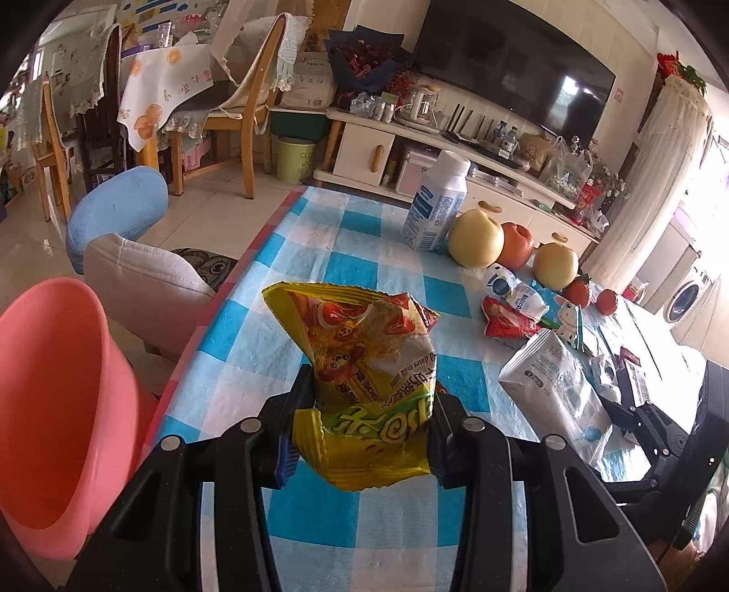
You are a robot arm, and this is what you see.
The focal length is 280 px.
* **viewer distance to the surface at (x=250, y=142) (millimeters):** 1016
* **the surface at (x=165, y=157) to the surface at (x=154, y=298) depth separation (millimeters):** 807
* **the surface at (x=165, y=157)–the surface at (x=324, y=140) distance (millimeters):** 861
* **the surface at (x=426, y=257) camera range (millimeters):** 363
